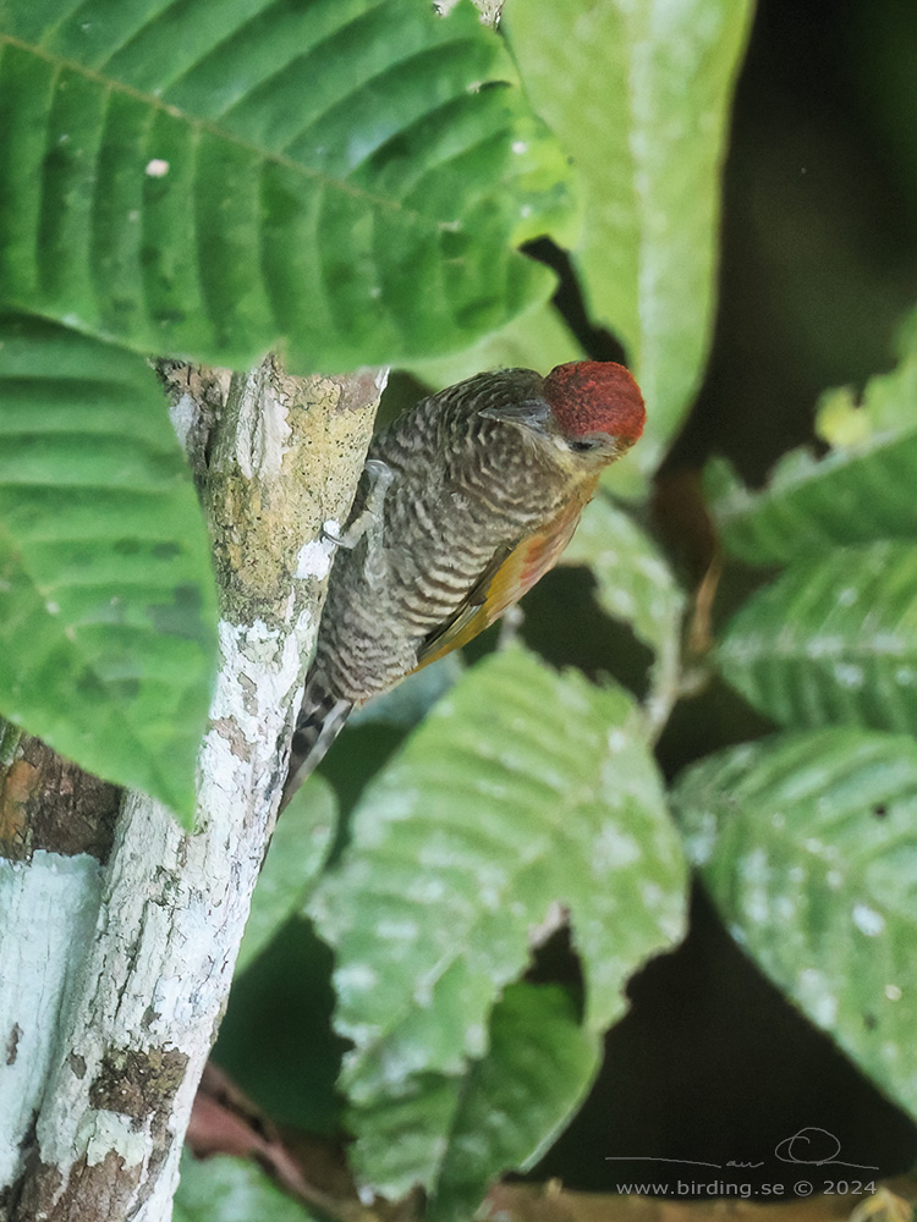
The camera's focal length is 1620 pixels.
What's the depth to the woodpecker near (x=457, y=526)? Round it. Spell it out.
Forty-one centimetres

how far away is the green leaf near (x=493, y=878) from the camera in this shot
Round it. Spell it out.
Forty-five centimetres

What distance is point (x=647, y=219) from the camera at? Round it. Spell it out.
Fifty-one centimetres

